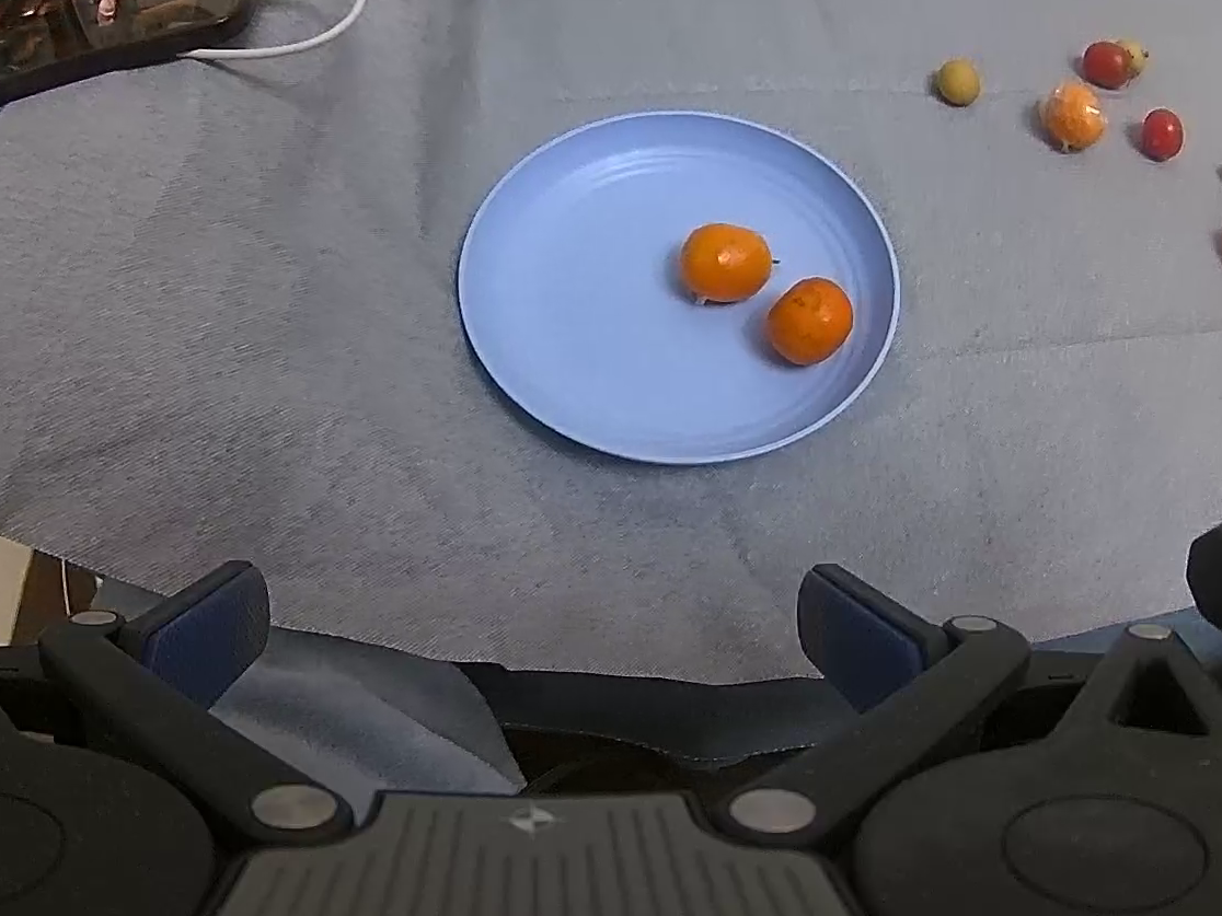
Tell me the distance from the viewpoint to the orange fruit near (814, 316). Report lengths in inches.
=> 12.8 in from the camera.
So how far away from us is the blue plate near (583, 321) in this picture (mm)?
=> The depth is 370 mm.
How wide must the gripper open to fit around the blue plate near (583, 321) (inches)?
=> Approximately 7.9 in.
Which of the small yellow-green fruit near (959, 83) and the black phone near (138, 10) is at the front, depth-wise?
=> The black phone sits closer.
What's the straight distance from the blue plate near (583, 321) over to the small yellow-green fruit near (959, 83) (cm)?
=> Approximately 28.0 cm.
